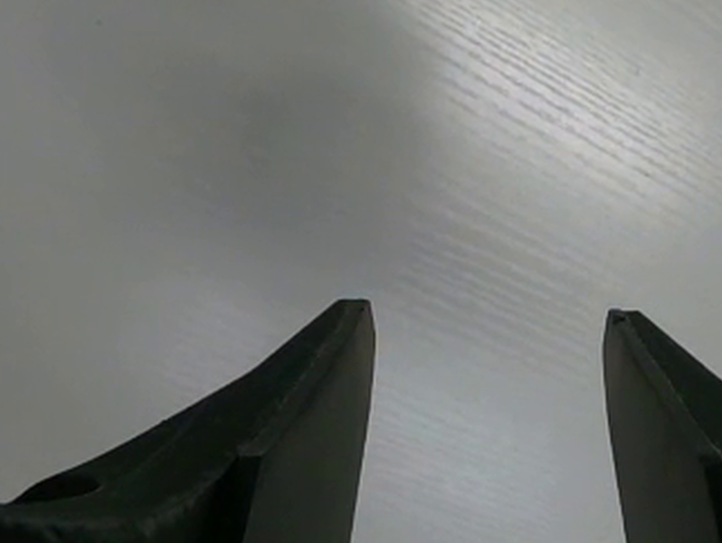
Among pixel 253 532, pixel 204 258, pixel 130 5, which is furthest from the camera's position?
pixel 204 258

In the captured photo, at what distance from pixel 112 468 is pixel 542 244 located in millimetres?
228

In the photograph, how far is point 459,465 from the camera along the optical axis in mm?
321

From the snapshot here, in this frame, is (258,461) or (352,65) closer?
(258,461)

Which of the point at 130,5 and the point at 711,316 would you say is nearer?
the point at 130,5

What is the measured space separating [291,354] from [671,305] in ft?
0.713

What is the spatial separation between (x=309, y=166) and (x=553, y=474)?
0.471 ft

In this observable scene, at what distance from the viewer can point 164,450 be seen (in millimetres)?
91

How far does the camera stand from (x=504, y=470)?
12.68 inches

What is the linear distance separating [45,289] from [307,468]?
0.710 ft

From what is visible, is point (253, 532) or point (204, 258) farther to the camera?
point (204, 258)

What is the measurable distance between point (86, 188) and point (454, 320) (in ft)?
0.415

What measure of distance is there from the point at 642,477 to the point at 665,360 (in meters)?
0.015

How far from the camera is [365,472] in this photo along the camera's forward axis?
1.056 feet

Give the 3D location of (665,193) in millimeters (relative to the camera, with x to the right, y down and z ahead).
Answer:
(105, -27, 291)

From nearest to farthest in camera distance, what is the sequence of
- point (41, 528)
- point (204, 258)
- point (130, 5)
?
1. point (41, 528)
2. point (130, 5)
3. point (204, 258)

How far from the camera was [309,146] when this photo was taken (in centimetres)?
28.6

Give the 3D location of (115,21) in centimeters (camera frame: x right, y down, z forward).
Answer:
(-7.4, -7.6, 27.5)

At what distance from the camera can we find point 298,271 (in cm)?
29.9

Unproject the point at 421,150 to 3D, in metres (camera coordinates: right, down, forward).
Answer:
(0.020, -0.040, 0.287)

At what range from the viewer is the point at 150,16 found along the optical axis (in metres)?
0.274

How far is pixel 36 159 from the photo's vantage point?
28.8cm

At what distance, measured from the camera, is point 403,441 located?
0.318m
